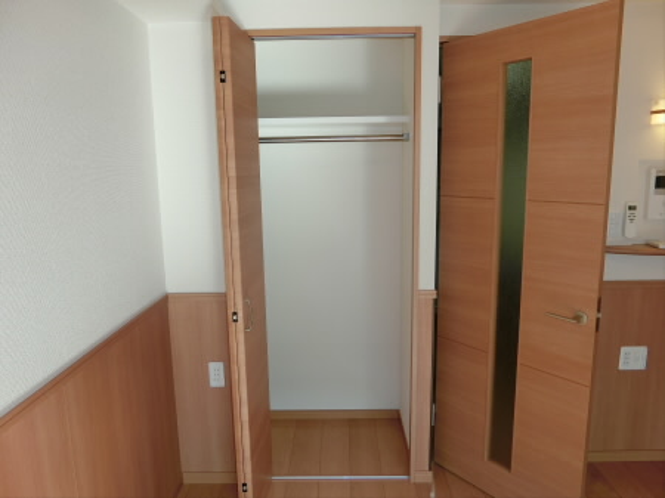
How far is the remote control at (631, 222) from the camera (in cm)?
211.8
